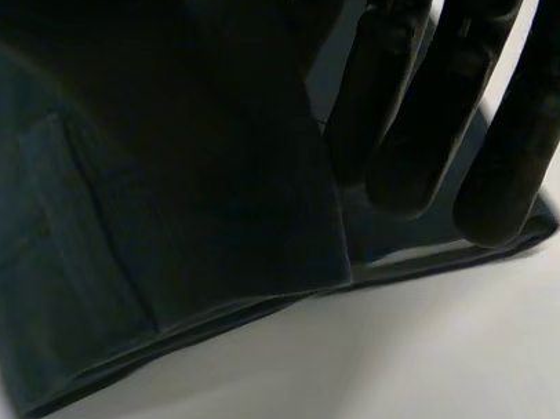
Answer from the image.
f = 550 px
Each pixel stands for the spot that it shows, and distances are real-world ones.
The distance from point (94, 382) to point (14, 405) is 2.5cm.
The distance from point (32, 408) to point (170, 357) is 4.7cm.
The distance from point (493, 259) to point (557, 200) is 11.0cm.
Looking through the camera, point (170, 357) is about 20.2cm away.
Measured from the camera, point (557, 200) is 35.5cm away.
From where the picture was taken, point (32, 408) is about 18.1cm away.
